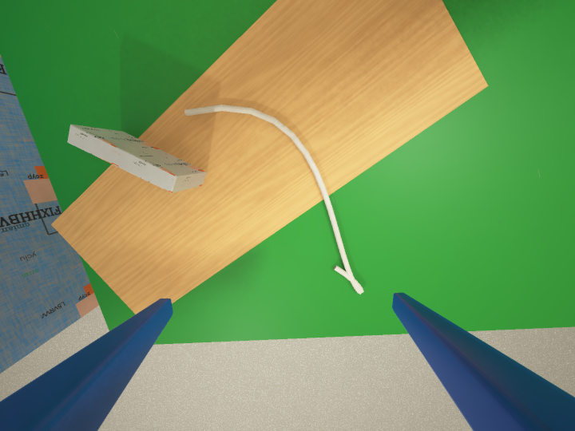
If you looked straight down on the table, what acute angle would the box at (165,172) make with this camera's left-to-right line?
25 degrees
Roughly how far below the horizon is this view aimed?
74 degrees
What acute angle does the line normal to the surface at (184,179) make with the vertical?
90 degrees
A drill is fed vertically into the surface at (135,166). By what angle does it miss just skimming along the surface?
90 degrees
